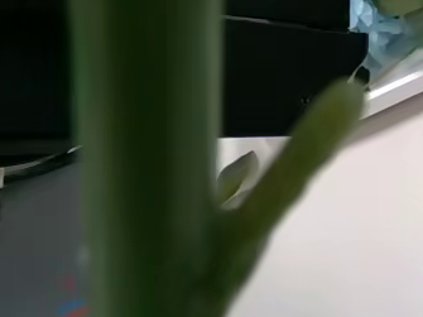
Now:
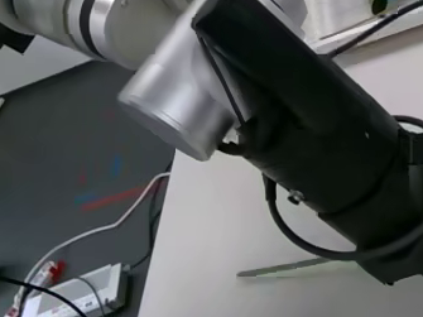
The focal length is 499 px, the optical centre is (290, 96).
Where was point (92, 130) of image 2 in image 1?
[78, 228]
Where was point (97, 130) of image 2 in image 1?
[83, 227]
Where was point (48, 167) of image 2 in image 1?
[32, 273]
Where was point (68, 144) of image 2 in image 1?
[53, 246]
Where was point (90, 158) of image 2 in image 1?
[76, 259]
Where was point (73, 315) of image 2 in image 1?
out of view
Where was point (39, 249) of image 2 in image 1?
out of view
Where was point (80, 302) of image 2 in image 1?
out of view
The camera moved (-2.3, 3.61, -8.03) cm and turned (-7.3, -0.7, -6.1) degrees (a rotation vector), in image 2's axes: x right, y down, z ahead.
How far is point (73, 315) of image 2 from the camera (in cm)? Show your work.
Match in image 1: out of view, so can't triangulate
Estimated depth ≈ 141.3 cm
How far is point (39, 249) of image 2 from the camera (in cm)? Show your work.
Match in image 1: out of view, so can't triangulate
Estimated depth ≈ 178.2 cm
